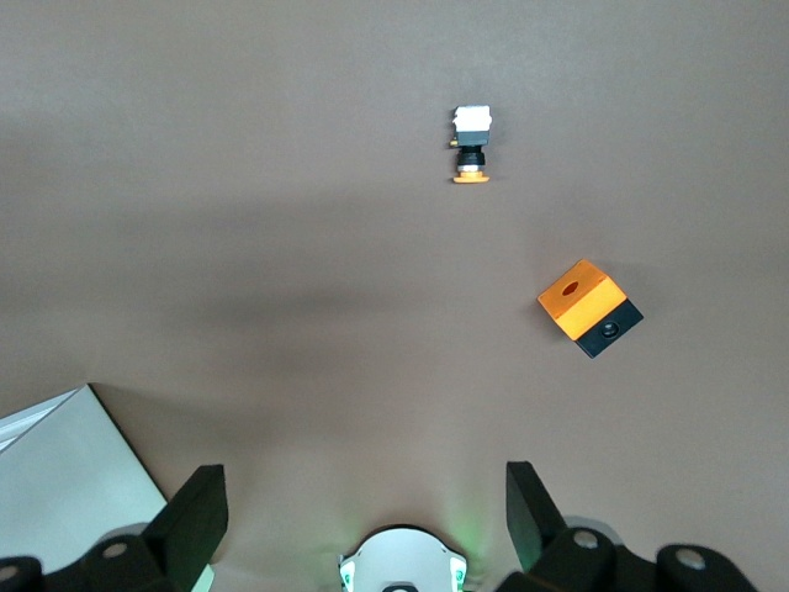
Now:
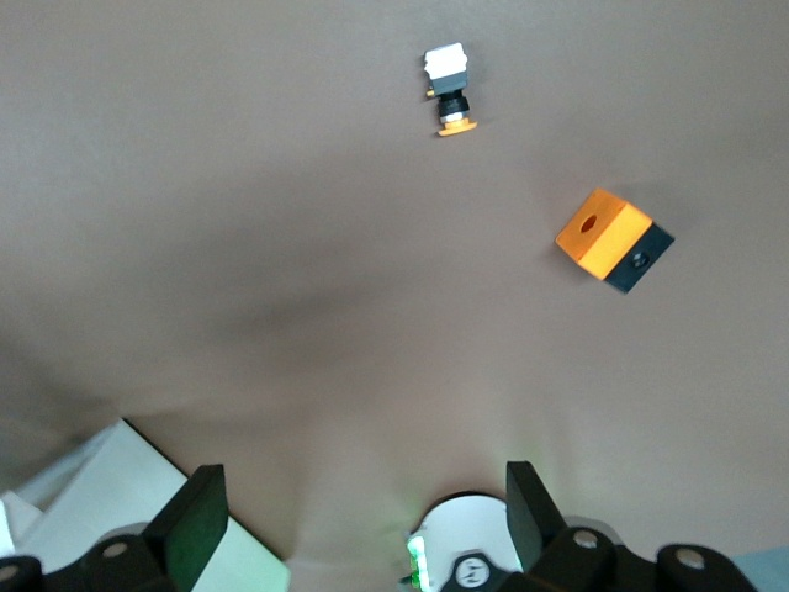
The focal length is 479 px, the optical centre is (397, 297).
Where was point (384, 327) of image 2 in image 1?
[364, 346]
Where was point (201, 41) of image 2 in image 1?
[260, 51]
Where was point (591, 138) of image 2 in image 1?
[585, 214]
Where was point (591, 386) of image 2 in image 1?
[545, 443]
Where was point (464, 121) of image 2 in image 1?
[478, 173]
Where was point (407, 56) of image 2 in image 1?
[439, 106]
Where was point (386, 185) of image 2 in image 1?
[396, 215]
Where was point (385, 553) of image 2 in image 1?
[314, 573]
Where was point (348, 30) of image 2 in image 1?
[392, 72]
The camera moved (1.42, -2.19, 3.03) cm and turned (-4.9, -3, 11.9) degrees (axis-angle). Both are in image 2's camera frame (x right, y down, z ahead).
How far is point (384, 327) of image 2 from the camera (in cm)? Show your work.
In image 1: (364, 346)
Lens distortion: small
Corrected for the turn = (364, 346) rotated by (4.9, 3, -11.9) degrees = (396, 308)
Shift in y = 308 - 327 = -19 px
Pixels from centre = 308 - 297 = 11 px
Depth = (focal length · move down - pixels from centre · move ahead) / shift = (479 · (-2.19) - 11 · 3.03) / (-19) = (-1049.01 - 33.33) / (-19) = -1082.34 / (-19) = 57.0 cm
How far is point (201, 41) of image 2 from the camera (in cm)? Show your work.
In image 1: (260, 51)
Lens distortion: small
Corrected for the turn = (260, 51) rotated by (4.9, 3, -11.9) degrees = (228, 34)
Shift in x = 228 - 201 = 27 px
Pixels from centre = 228 - 397 = -169 px
Depth = (focal length · move right - pixels from centre · move ahead) / shift = (479 · 1.42 - (-169) · 3.03) / 27 = (680.18 - (-512.07)) / 27 = 1192.25 / 27 = 44.2 cm
